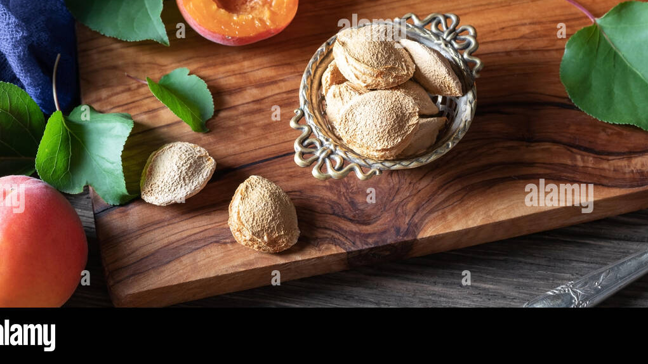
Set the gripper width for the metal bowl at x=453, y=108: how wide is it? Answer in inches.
Something like 2.9 in.
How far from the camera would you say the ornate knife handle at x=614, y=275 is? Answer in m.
It's roughly 0.404 m from the lens.
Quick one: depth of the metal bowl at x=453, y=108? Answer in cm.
41.3 cm.
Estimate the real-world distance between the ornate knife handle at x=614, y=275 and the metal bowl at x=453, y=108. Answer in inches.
It comes to 3.1 in.
